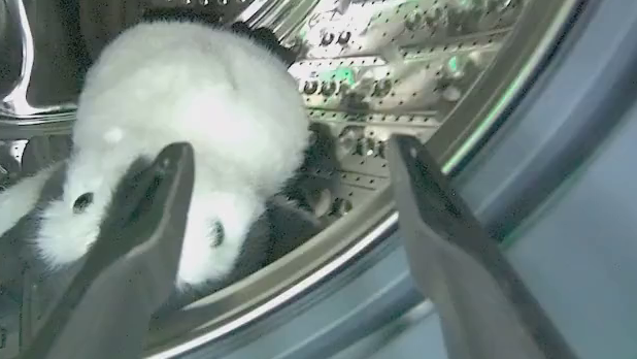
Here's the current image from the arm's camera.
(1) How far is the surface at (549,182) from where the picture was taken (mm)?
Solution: It's roughly 160 millimeters from the lens.
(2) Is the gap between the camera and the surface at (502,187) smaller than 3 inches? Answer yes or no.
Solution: no
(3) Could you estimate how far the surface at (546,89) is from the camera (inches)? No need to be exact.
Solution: I'd estimate 6 inches.
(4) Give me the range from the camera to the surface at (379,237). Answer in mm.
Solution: Approximately 200 millimeters.
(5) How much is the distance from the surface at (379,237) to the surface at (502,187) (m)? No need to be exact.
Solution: It comes to 0.05 meters.
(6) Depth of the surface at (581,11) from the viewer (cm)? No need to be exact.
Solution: That's 15 centimeters.
